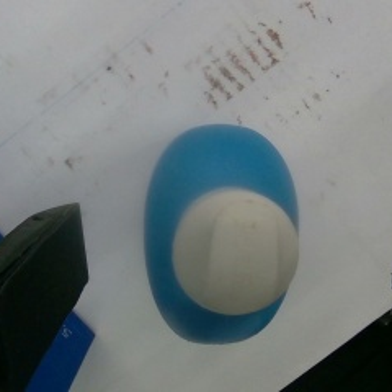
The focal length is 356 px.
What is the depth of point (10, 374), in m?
0.066
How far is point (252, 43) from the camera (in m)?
0.265
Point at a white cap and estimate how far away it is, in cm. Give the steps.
Pixel: (234, 248)
Opposite edges: (235, 188), (235, 314)
Size in the image = 314 - 188 = 126 px
Real size ≈ 3.2 cm
Distance from the camera = focal length · real size / size in the image = 356 · 3.2 / 126 = 9.0 cm
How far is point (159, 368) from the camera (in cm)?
29.5
